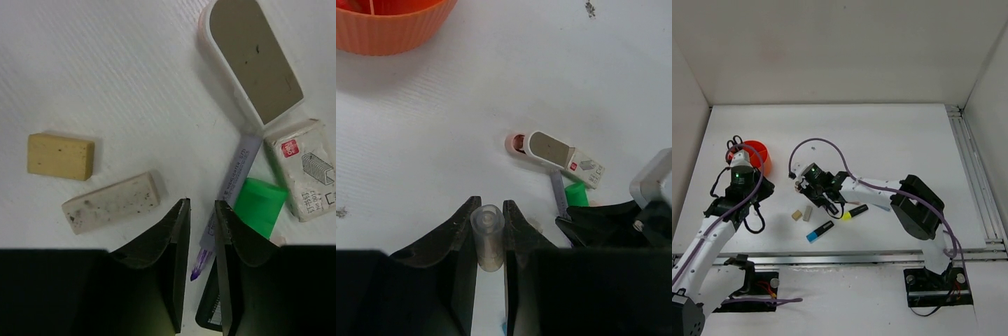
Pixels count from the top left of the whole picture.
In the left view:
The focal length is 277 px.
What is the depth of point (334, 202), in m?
0.161
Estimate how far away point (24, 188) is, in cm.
16.7
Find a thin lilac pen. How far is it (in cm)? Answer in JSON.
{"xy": [238, 172], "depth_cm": 16.4}
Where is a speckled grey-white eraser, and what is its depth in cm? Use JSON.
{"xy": [111, 204], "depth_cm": 16.1}
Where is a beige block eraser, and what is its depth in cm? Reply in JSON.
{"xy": [61, 156], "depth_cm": 15.2}
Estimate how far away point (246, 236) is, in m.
0.091
